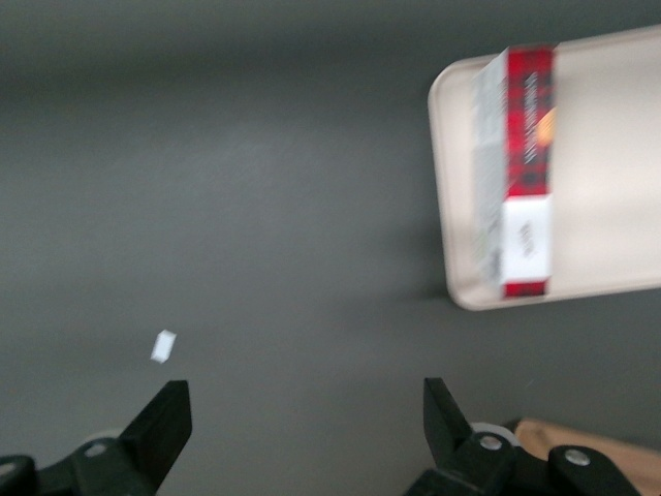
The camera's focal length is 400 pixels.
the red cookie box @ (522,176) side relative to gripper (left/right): right
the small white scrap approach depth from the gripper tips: 320 millimeters
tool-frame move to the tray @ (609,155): 309 millimeters right; 112 millimeters up; 282 millimeters forward
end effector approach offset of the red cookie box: 201 millimeters
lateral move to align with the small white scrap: 200 millimeters left
